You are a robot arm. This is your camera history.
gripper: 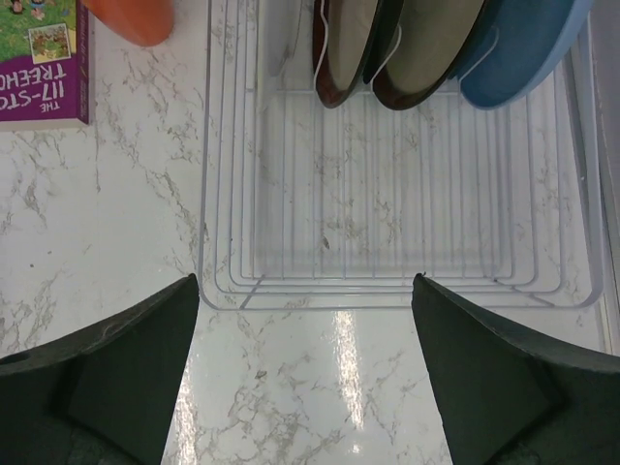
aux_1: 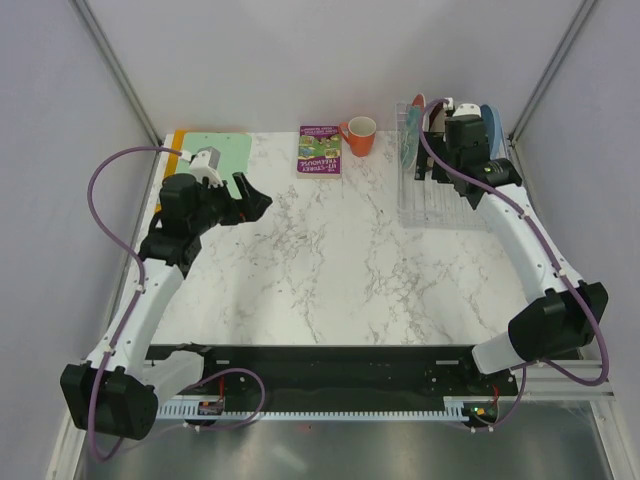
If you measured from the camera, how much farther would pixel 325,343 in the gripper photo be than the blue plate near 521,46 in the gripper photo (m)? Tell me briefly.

Approximately 0.090 m.

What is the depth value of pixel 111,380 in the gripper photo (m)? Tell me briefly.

0.085 m or so.

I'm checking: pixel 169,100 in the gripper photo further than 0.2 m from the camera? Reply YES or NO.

YES.

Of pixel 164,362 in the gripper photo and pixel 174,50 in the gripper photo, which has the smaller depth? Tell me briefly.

Pixel 164,362 in the gripper photo, it seems.

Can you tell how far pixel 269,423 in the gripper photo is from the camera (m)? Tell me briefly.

0.383 m, roughly.

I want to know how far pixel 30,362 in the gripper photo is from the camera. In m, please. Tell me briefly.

0.071 m from the camera.

